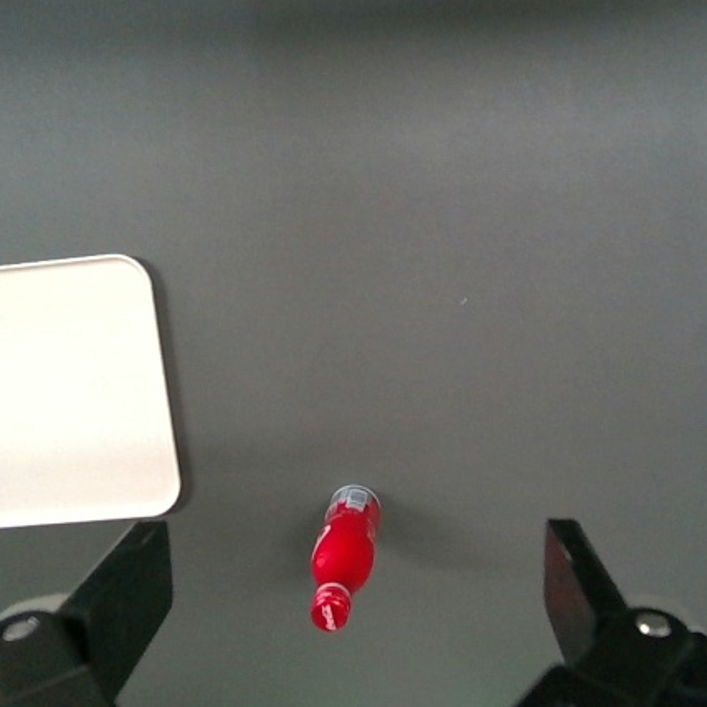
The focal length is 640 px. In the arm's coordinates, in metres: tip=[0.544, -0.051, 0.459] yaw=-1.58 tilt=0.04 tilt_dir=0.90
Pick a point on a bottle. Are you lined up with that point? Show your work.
Bottle: pixel (346, 554)
Going straight down, the gripper lands at: (399, 316)
Error right in the image ~ -0.043 m
Error up in the image ~ -0.182 m
Image right, in the arm's axes = (cos(yaw), sin(yaw)) = (cos(-1.58), sin(-1.58)) = (-0.009, -1.000)
Image up, in the arm's axes = (-sin(yaw), cos(yaw)) = (1.000, -0.009)
Move = error right * image right + error up * image up = -0.043 * (-0.009, -1.000) + (-0.182) * (1.000, -0.009) = (-0.182, 0.045) m
Target = tip + move = (0.544, -0.051) + (-0.182, 0.045) = (0.362, -0.006) m
Length of the move = sqrt((-0.182)**2 + 0.045**2) = 0.187 m
Lined up (within 0.02 m)? 0.187 >= 0.02, so no
